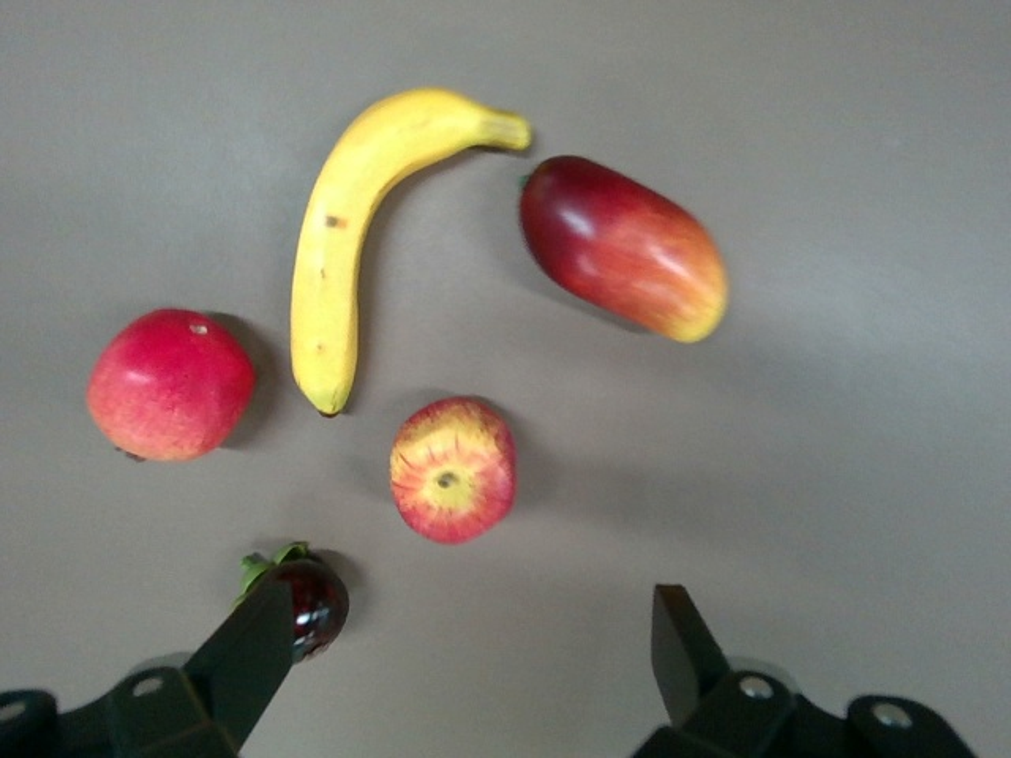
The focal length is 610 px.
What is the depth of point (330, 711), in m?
0.40
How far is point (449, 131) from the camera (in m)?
0.31
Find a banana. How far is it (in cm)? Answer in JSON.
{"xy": [356, 221], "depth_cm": 31.1}
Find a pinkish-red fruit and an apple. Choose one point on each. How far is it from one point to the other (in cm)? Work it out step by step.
Pinkish-red fruit: at (171, 384), depth ≈ 29.6 cm
Apple: at (454, 468), depth ≈ 30.6 cm
Offset across the image ≈ 14.3 cm
Depth offset = 30.6 − 29.6 = 1.0 cm
Total distance = √(offset across the image² + depth offset²) = √(14.3² + 1.0²) = 14.3 cm
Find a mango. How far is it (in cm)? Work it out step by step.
Position in the image: (624, 247)
Opposite edges: (520, 195), (727, 299)
Size in pixels = √((727 − 520)² + (299 − 195)²) = 232 px
True size ≈ 11.8 cm
Depth = focal length × true size ÷ size in pixels = 610 × 11.8 ÷ 232 = 31.0 cm
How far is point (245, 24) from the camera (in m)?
0.33
